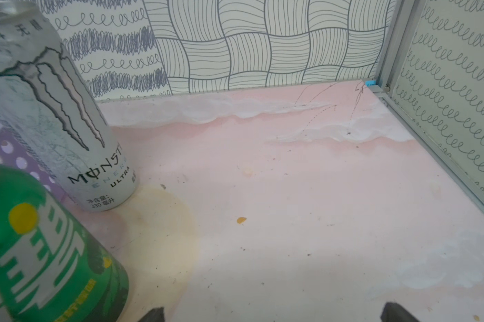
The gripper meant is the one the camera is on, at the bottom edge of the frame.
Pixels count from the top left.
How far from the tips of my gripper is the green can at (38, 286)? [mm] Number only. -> 107
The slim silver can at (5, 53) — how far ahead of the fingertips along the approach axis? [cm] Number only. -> 8.3
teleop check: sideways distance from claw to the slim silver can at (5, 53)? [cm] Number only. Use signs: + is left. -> 15.1
